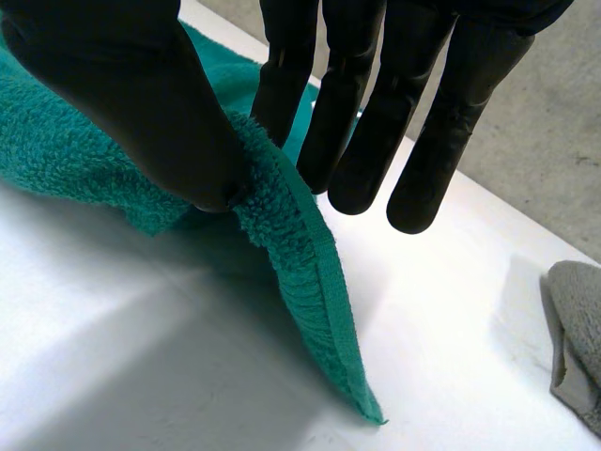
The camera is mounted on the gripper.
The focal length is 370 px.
Q: depth from camera for the point at column 124, row 287
I need it in mm.
A: roughly 161 millimeters
Q: Estimate the distance between the camera and the point at column 74, row 295. I need it in mm.
A: roughly 149 millimeters
Q: Compute the depth of the point at column 186, row 395 in camera coordinates. I need it in mm.
A: roughly 138 millimeters
Q: From where this photo was taken, how far away is the point at column 369, row 182? I need it in mm.
A: roughly 129 millimeters
Q: How far does the point at column 45, row 156 lie from the point of view of this shot? I need it in mm.
A: roughly 144 millimeters
Q: Estimate depth: the point at column 521, row 338. I need it in mm.
A: roughly 272 millimeters
Q: What depth does the camera see the point at column 565, row 352 at? I need it in mm.
A: roughly 262 millimeters
